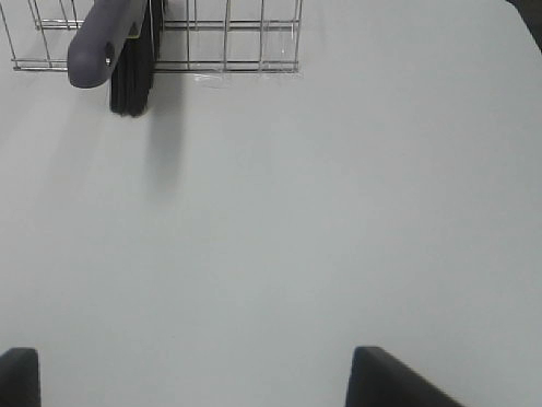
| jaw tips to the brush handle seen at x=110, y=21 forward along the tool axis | 0.315 meters |
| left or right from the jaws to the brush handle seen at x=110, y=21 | left |
